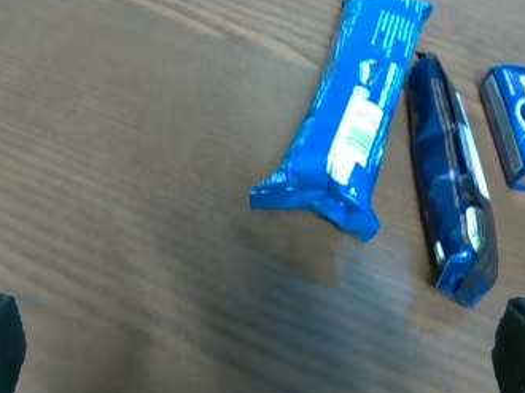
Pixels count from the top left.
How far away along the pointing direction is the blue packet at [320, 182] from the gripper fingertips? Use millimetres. 117
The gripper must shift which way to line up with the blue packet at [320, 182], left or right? right
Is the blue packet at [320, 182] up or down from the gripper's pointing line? down
